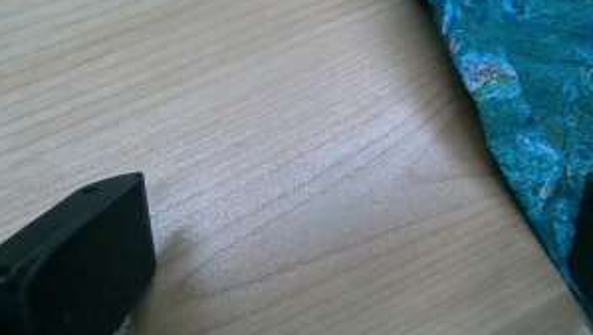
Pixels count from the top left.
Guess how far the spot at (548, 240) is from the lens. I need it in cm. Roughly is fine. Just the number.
9
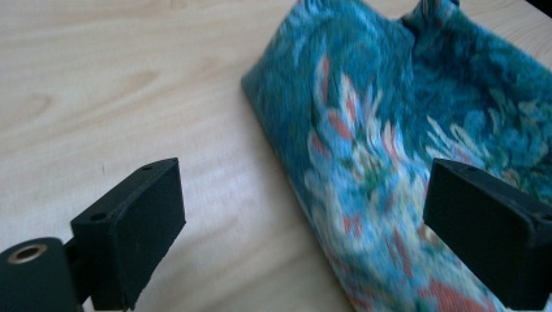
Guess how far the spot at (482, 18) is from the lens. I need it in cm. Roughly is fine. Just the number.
30
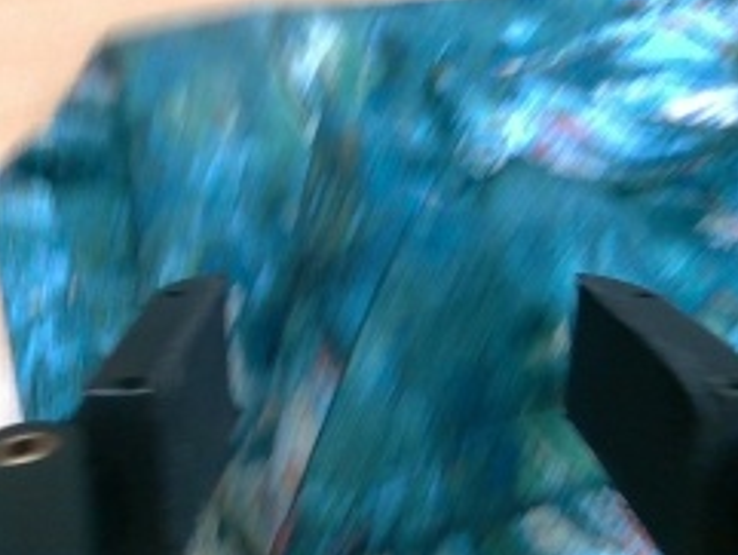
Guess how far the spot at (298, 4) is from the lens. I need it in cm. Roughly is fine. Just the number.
22
